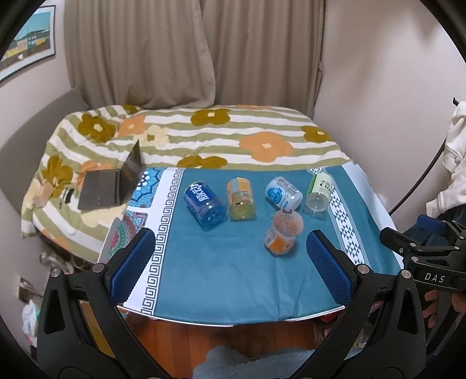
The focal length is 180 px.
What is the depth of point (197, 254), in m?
0.34
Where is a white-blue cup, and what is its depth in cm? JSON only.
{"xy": [283, 196], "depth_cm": 39.0}
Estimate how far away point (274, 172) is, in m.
0.53
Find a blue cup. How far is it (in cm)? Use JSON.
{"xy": [205, 202], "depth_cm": 36.1}
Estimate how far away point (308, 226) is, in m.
0.39
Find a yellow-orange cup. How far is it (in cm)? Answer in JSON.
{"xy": [241, 199], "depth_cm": 37.5}
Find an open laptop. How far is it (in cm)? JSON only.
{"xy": [112, 187], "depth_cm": 72.0}
